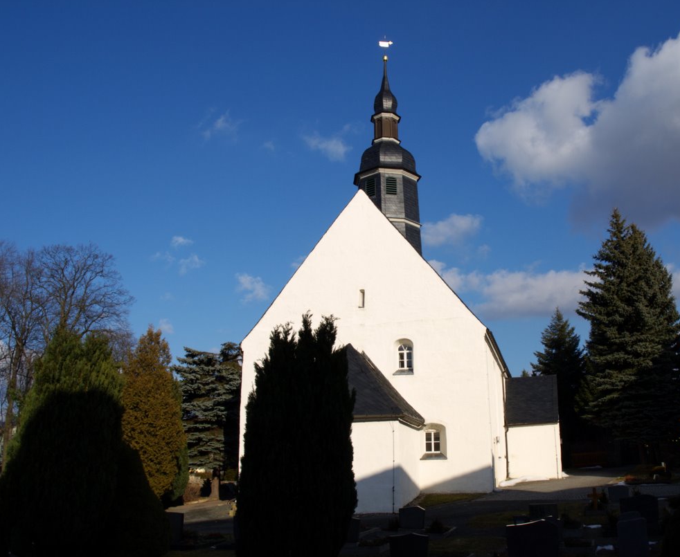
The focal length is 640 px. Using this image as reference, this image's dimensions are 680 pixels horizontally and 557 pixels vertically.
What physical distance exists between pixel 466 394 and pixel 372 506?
19.4ft

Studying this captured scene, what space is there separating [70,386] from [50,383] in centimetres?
38

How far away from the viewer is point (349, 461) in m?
9.63

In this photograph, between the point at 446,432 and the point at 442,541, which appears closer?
the point at 442,541

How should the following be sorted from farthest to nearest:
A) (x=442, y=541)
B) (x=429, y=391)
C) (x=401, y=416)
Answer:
(x=429, y=391), (x=401, y=416), (x=442, y=541)

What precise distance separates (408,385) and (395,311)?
9.63 ft

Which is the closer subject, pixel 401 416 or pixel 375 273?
pixel 401 416

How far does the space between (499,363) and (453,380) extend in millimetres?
6620

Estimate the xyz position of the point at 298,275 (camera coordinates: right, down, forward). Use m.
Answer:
(-1.70, -0.11, 26.52)

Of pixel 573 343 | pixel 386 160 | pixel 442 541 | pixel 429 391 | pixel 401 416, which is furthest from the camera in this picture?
pixel 573 343

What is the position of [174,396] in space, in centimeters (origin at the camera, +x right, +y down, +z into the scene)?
(-667, 474, 2588)

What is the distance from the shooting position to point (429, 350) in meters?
24.4

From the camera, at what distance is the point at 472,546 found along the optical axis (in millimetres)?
12488

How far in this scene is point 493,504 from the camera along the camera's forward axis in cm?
1929

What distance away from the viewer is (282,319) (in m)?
26.3

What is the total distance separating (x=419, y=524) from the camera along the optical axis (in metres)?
14.7

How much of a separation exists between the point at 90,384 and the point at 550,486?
18744 mm

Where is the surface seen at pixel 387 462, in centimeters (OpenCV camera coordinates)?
(149, 576, 2011)

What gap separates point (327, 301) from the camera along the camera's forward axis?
2588 centimetres

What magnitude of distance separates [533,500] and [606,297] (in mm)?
15824

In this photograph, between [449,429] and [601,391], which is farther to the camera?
[601,391]

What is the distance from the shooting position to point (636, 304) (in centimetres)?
3110

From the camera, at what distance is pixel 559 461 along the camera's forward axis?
2806 cm
